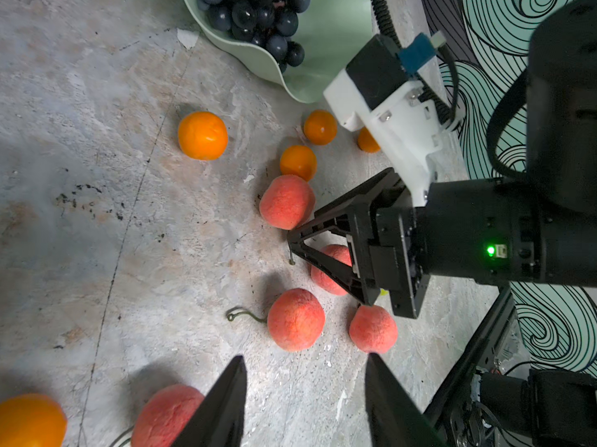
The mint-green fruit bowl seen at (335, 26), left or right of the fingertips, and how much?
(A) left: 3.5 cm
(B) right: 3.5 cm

(B)

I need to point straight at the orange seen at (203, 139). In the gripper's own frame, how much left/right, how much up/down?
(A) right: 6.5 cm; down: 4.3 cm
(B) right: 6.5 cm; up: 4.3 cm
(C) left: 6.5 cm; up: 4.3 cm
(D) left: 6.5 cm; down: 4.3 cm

(C)

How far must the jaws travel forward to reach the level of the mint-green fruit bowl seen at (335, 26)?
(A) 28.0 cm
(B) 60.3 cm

(A)

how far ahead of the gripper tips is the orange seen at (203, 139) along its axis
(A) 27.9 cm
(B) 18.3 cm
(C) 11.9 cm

(C)

